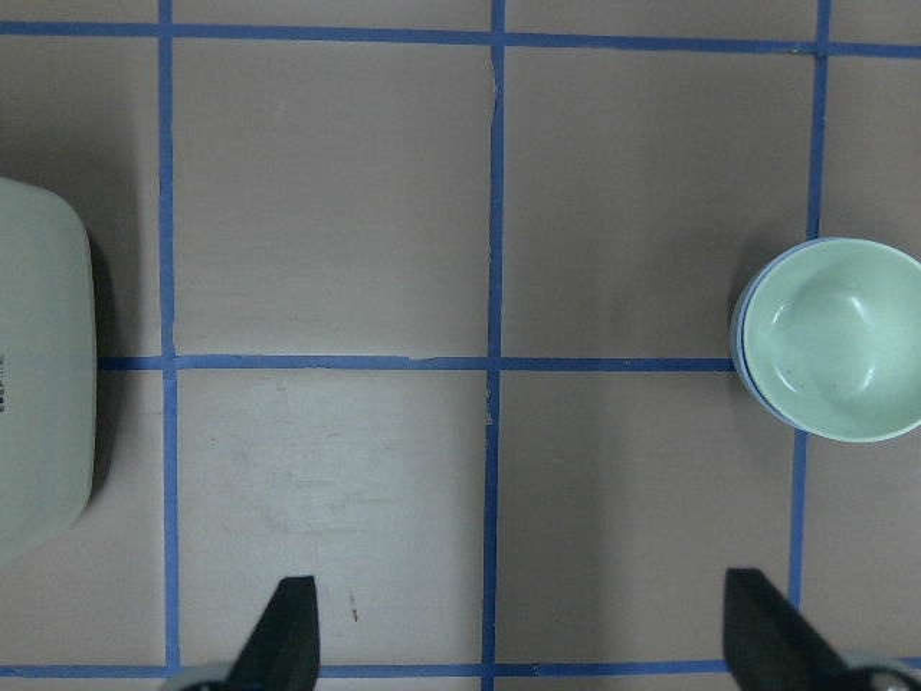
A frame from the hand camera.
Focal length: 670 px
For alignment with the green bowl at (x=832, y=313), how should the TCP move across and up or down in its own frame? [inches]

right by 10.2, up by 1.8

What is the forward (approach-axis) distance from the jaw tips to the green bowl at (x=832, y=313)? [inches]

13.7

